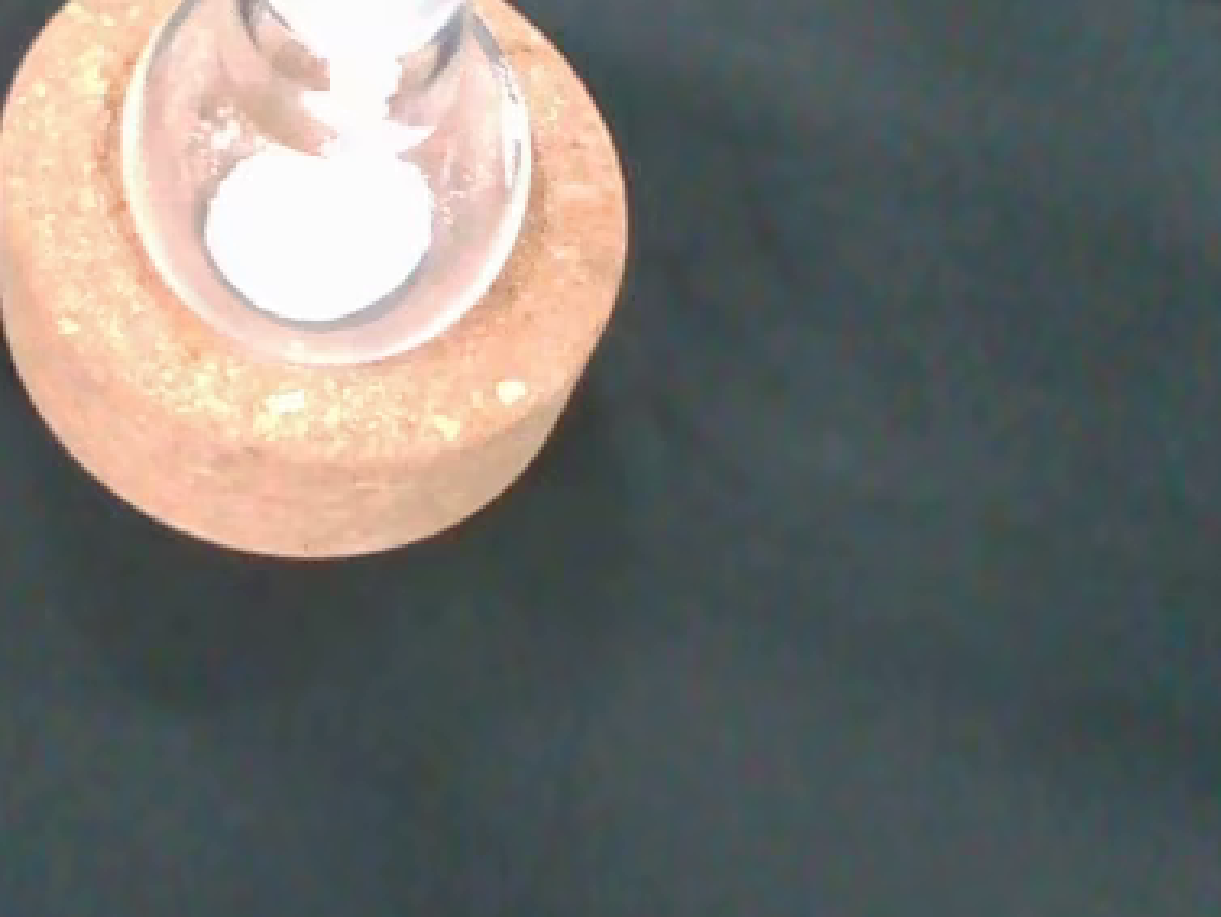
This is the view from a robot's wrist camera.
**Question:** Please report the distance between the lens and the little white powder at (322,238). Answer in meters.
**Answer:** 0.24 m or so.

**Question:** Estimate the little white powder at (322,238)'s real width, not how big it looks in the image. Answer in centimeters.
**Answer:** The little white powder at (322,238): about 3 cm.

